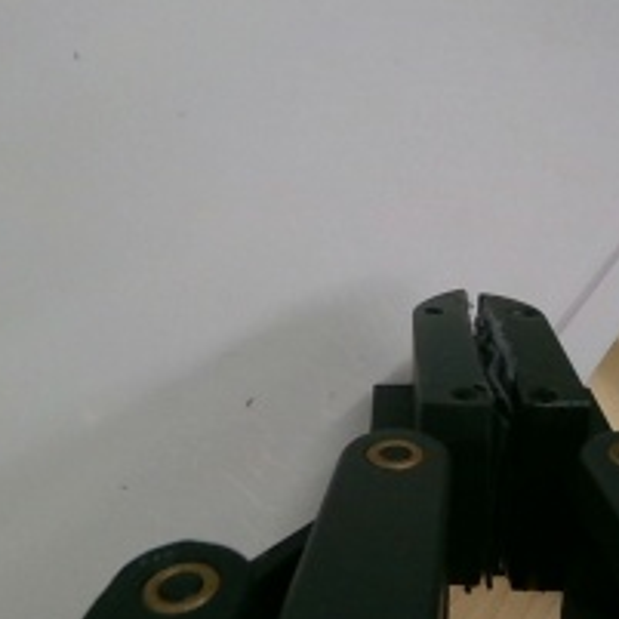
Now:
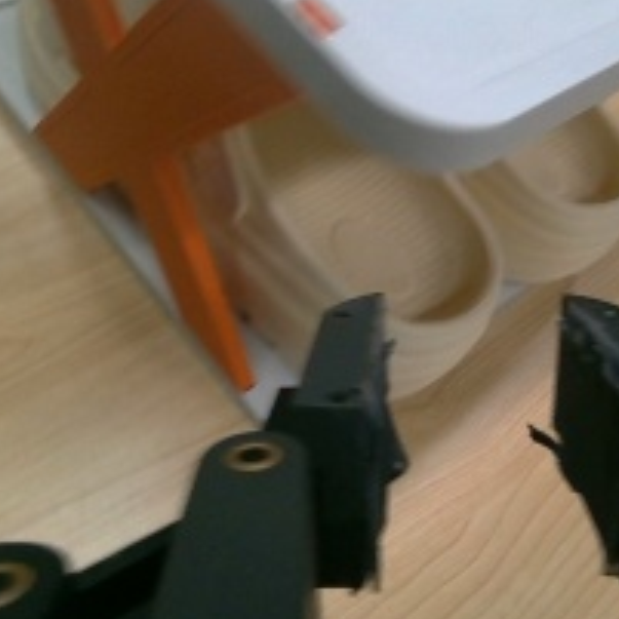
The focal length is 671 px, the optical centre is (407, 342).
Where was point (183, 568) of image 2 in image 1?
on the gripper
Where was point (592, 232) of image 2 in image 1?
hidden
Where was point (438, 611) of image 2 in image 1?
out of view
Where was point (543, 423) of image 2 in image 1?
out of view
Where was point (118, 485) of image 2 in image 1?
out of view
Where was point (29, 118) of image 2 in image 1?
out of view
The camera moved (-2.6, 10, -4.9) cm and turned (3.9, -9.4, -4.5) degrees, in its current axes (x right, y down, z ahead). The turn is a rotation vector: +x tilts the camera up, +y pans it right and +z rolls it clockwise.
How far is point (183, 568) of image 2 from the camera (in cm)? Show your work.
In image 1: it moves with the camera, so can't triangulate
Depth ≈ 5.6 cm
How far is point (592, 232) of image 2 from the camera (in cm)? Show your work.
In image 1: hidden, so can't triangulate
Depth ≈ 28.1 cm
